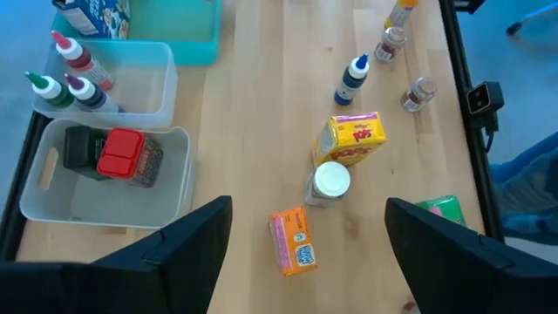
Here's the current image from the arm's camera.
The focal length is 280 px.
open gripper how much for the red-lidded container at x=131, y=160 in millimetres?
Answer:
87 mm
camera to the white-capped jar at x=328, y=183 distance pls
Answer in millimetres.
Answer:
351 mm
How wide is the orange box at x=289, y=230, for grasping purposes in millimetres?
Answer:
42 mm
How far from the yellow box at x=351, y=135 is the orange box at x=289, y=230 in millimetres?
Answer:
140 mm
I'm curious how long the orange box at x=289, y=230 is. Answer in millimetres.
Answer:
68 mm
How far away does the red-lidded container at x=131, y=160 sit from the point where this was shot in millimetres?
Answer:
367 mm
